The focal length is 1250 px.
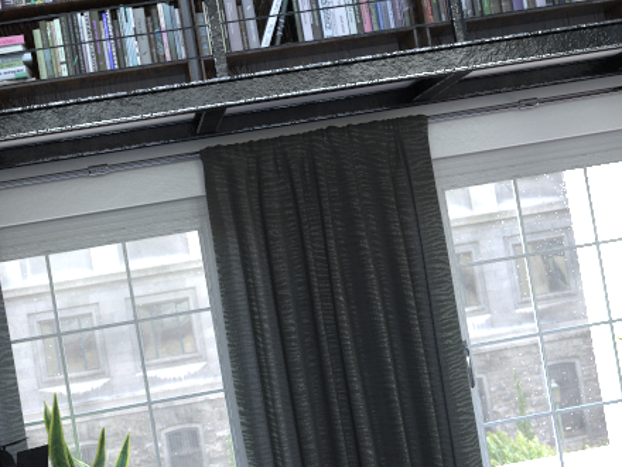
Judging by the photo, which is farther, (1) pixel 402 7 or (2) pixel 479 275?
(2) pixel 479 275

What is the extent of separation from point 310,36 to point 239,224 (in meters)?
0.79

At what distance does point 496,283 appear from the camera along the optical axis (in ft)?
17.7

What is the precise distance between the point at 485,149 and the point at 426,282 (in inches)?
24.9

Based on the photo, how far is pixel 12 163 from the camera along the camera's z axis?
4.92 m

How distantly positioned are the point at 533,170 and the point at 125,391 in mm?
1971

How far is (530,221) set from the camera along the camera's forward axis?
17.8 feet

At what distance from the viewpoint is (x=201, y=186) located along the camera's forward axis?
510 cm

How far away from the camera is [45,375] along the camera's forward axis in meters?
5.13

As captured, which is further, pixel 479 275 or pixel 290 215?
pixel 479 275

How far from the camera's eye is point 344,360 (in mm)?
5020

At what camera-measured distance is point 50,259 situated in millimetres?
5146

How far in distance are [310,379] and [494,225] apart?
1.07 metres

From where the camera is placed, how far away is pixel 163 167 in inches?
200

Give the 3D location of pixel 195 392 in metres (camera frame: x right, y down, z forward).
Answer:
(-0.48, 0.66, 5.21)

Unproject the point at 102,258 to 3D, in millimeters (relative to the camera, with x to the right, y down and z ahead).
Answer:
(-865, 103, 5177)

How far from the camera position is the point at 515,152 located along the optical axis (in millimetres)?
5410

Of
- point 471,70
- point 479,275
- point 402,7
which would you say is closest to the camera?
point 471,70

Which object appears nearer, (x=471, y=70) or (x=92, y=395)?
(x=471, y=70)

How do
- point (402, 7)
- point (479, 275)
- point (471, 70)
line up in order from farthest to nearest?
point (479, 275) → point (402, 7) → point (471, 70)

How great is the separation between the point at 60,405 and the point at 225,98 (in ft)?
5.47

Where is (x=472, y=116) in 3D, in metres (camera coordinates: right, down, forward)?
(0.68, -0.49, 5.26)

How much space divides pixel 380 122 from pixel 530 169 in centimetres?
74
